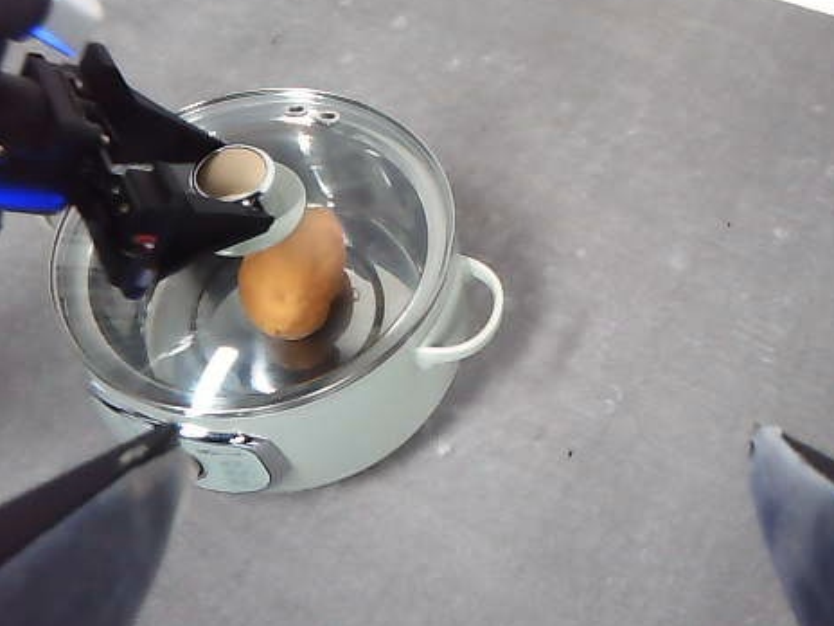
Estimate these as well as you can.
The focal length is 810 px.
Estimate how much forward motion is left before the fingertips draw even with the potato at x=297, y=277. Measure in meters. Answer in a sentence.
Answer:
The axial distance from the jaws to the potato at x=297, y=277 is 0.367 metres.
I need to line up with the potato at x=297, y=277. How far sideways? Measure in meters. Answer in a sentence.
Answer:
The sideways correction needed to align the end effector with the potato at x=297, y=277 is 0.109 metres to the left.
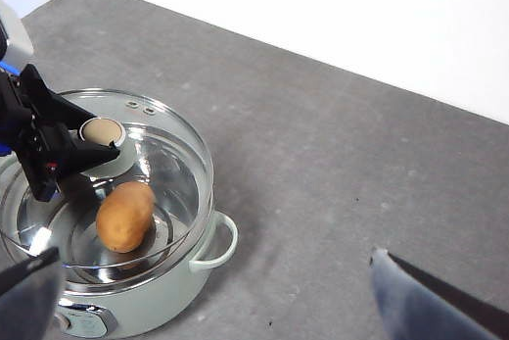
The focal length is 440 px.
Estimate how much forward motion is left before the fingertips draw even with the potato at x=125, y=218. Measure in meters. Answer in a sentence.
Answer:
The axial distance from the jaws to the potato at x=125, y=218 is 0.353 metres.
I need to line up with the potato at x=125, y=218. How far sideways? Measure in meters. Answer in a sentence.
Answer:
The sideways correction needed to align the end effector with the potato at x=125, y=218 is 0.109 metres to the left.
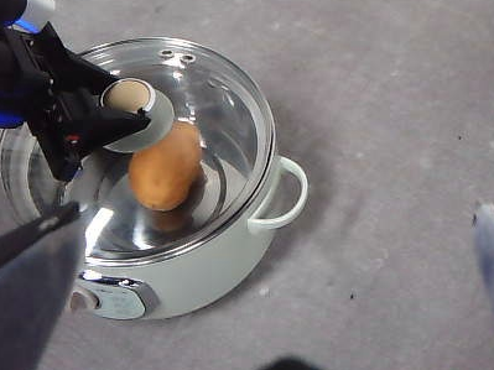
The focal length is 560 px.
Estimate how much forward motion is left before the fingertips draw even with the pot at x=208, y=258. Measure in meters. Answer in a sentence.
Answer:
The axial distance from the jaws to the pot at x=208, y=258 is 0.268 metres.
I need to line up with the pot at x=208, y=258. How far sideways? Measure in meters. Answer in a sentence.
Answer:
The sideways correction needed to align the end effector with the pot at x=208, y=258 is 0.059 metres to the left.
